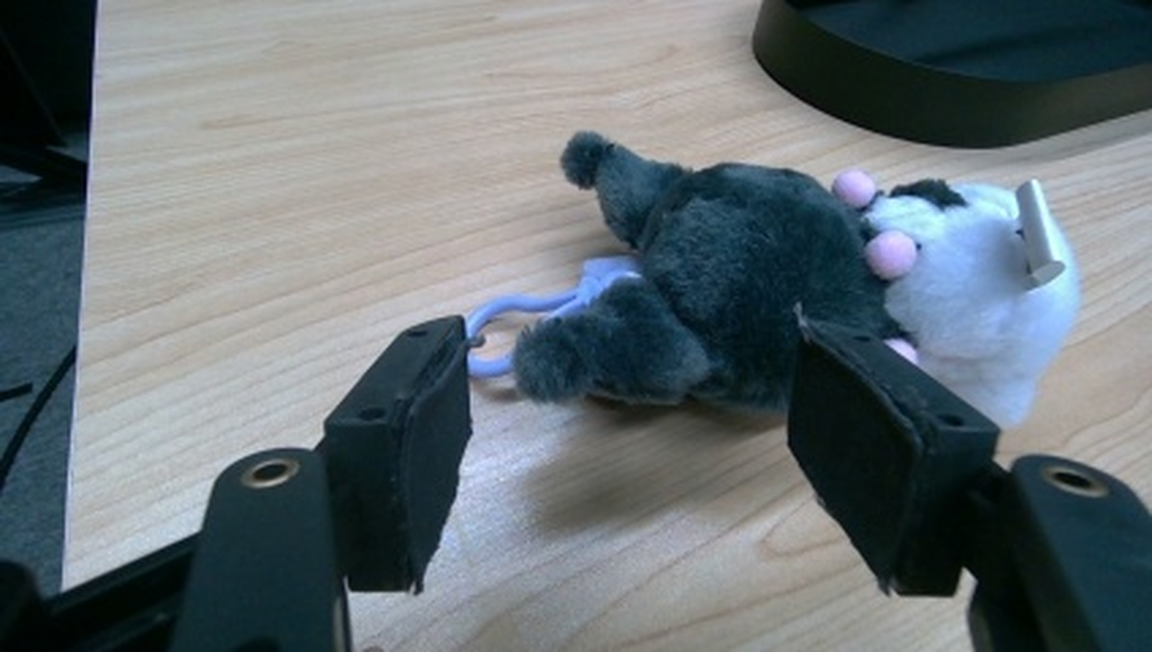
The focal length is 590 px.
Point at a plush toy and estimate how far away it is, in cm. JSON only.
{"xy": [971, 251], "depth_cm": 12.6}
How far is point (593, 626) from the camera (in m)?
0.122
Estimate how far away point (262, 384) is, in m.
0.153
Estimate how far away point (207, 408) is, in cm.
14.7
